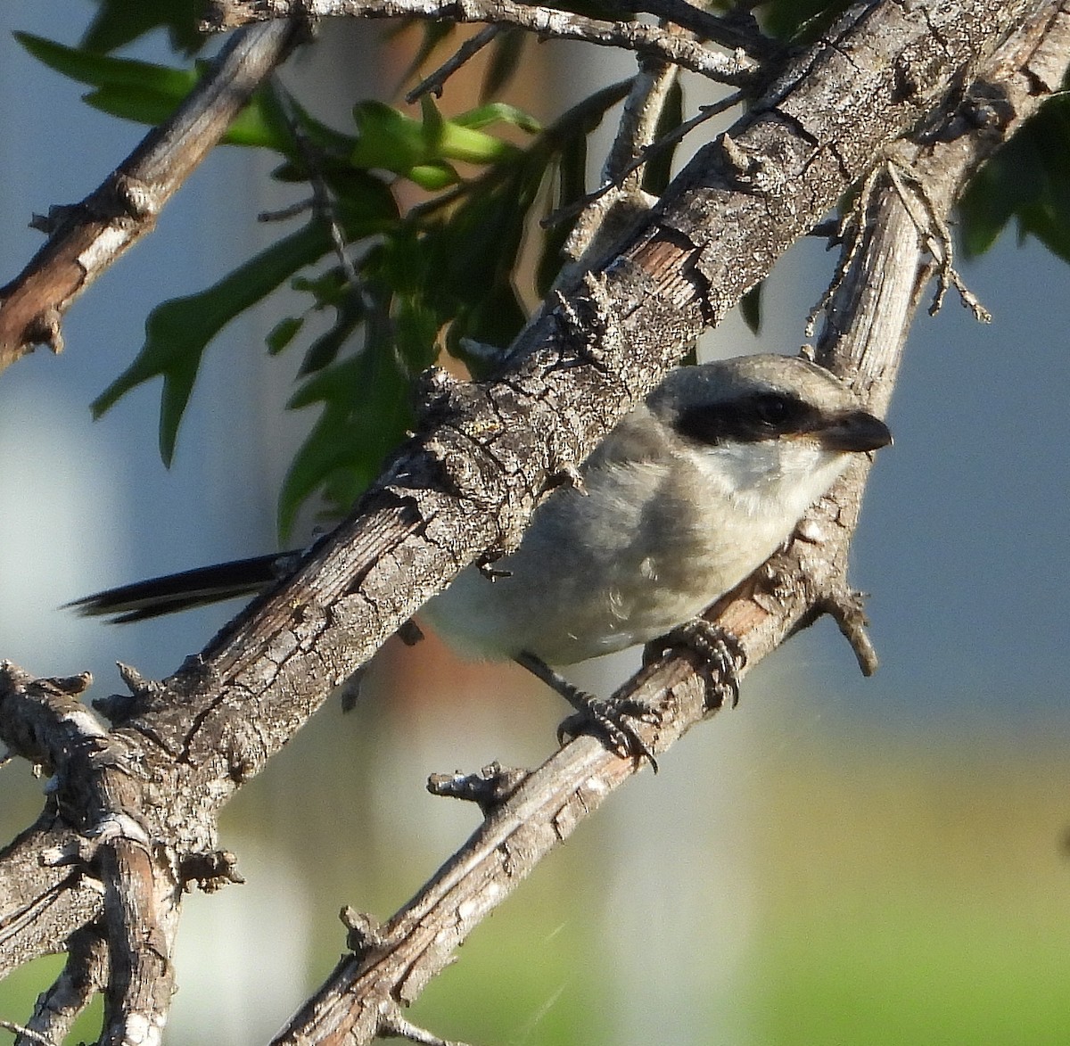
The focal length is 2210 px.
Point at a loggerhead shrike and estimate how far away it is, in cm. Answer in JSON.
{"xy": [625, 522], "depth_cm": 53.6}
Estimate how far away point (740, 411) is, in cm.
55.1
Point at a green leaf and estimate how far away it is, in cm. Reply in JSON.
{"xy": [209, 316], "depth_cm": 43.6}
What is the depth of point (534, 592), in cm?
54.1
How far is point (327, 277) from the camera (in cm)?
44.3
